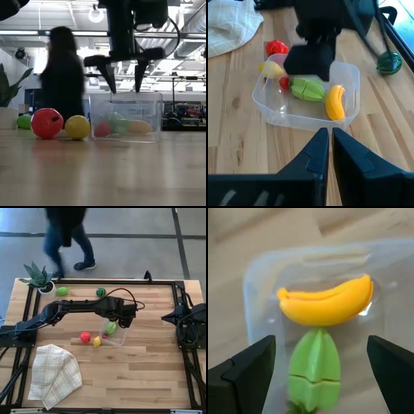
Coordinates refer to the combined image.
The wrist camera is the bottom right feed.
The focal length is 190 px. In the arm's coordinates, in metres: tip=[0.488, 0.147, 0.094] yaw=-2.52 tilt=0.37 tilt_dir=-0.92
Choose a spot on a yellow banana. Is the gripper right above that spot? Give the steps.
Yellow banana: at (325, 305)
Spot straight below the gripper: (321, 334)
Offset right in the image ~ 0.004 m
Offset up in the image ~ 0.026 m
Image right, in the arm's axes = (cos(yaw), sin(yaw)) = (cos(-2.52), sin(-2.52)) = (-0.813, -0.582)
Image up, in the arm's axes = (-sin(yaw), cos(yaw)) = (0.582, -0.813)
Move = offset right * image right + offset up * image up = 0.004 * (-0.813, -0.582) + 0.026 * (0.582, -0.813) = (0.012, -0.023) m
Target = tip + move = (0.488, 0.147) + (0.012, -0.023) = (0.500, 0.124) m
Distance to move = sqrt(0.012**2 + (-0.023)**2) = 0.026 m
Lined up (within 0.02 m)? 0.026 >= 0.02, so no
